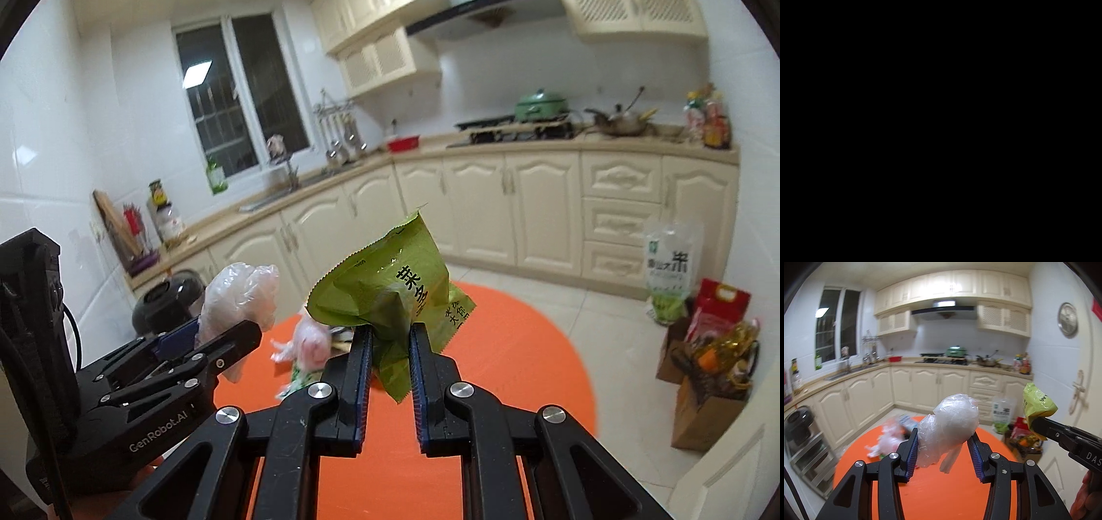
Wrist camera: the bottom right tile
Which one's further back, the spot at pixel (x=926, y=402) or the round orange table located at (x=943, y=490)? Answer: The spot at pixel (x=926, y=402).
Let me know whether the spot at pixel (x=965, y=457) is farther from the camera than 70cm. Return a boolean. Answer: False
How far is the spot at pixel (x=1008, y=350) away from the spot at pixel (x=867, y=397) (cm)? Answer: I get 226.1cm.
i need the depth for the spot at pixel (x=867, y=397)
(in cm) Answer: Roughly 148.5cm from the viewpoint.
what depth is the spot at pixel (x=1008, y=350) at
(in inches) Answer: That's 69.4in.
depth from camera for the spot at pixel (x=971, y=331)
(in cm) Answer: Somewhere near 184.3cm.
